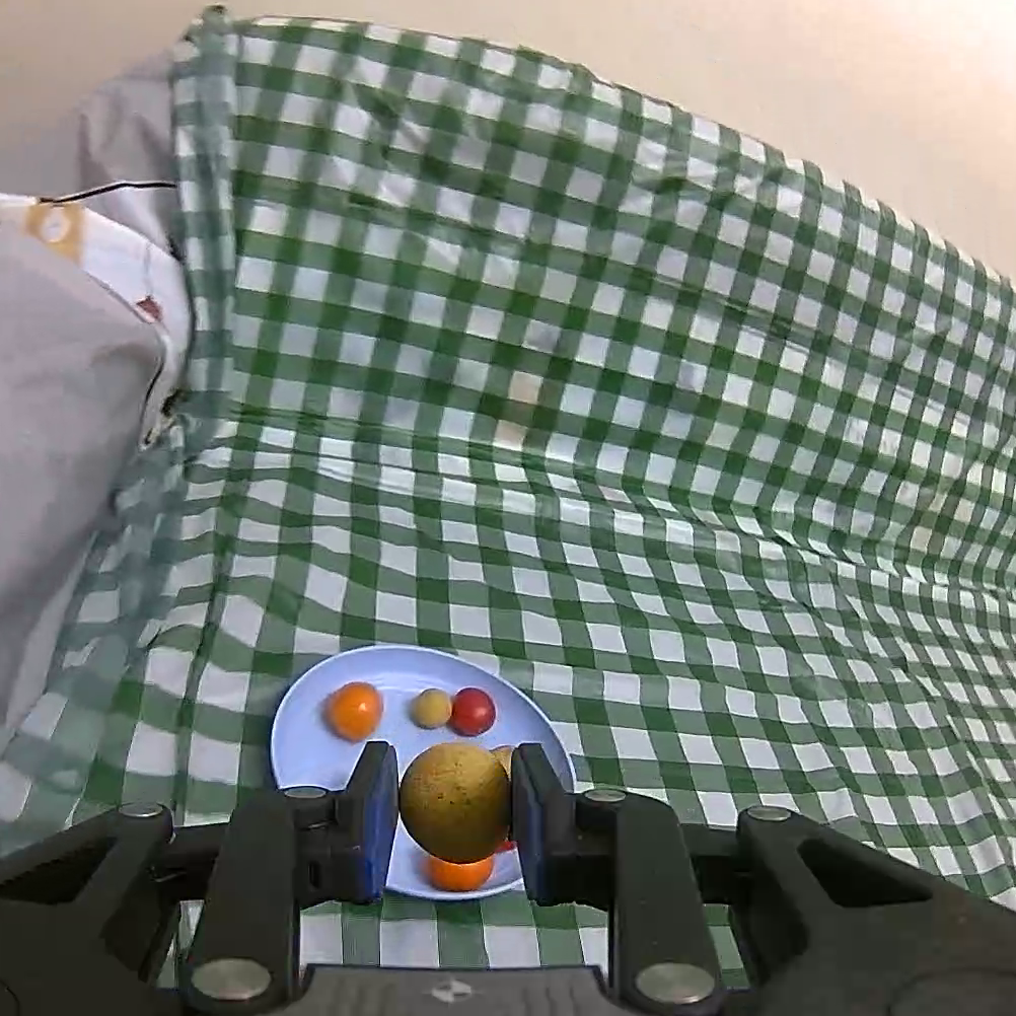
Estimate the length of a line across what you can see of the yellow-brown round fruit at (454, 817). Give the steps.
True size: about 2.2 cm
Opposite edges: (454, 742), (454, 862)
Size in pixels = 862 - 742 = 120 px
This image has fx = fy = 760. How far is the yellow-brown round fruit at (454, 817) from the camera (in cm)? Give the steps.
Depth = focal length * true size / size in pixels = 760 * 2.2 / 120 = 13.9 cm
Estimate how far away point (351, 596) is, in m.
0.58
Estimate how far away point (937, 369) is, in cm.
80.5
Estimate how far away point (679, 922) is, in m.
0.07
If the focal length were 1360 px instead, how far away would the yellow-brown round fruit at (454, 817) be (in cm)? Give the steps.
Depth = focal length * true size / size in pixels = 1360 * 2.2 / 120 = 24.9 cm
